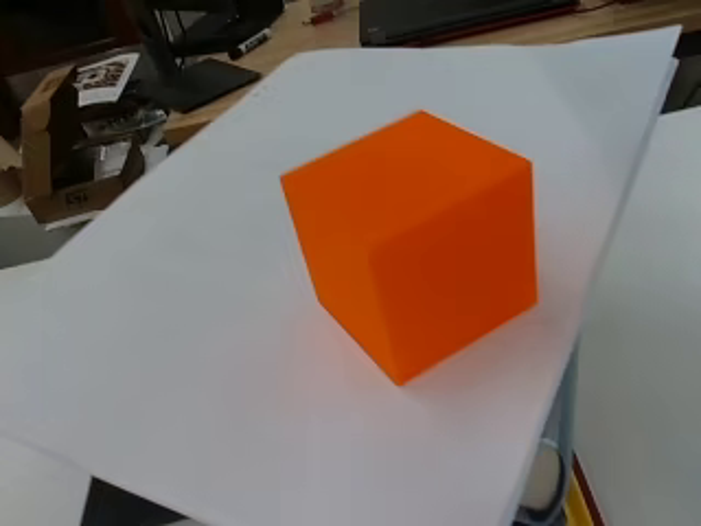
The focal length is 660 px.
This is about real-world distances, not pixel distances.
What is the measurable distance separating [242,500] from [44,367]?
0.094 metres

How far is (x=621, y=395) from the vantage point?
1.197 feet

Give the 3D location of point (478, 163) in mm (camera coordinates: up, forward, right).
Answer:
(25, 168, 32)

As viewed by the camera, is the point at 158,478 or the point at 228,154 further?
the point at 228,154

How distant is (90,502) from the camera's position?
0.227 m

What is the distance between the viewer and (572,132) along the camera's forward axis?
25.8 cm

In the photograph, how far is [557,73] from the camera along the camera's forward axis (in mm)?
300

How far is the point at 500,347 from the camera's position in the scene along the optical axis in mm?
182

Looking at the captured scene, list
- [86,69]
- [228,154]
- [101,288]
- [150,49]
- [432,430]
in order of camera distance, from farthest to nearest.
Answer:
[86,69], [150,49], [228,154], [101,288], [432,430]

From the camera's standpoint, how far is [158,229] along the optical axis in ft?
0.893

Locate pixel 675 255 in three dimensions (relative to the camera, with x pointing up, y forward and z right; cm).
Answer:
(0.5, 43.8, 21.0)

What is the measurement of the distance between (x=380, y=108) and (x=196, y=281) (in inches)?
5.21

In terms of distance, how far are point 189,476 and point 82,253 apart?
0.433 ft

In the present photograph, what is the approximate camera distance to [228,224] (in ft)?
0.864

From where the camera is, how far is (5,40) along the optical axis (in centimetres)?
339.4

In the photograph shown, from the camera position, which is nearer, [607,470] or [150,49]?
[607,470]

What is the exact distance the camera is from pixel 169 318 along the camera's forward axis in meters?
0.223

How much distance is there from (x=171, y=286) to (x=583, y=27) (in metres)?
0.994

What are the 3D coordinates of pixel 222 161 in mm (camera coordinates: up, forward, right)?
(47, 309, -61)

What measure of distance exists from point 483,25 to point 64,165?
0.888 metres

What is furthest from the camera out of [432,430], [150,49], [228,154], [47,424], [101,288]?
[150,49]

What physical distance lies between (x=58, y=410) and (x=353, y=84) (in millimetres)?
220

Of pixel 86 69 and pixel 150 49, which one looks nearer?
pixel 150 49
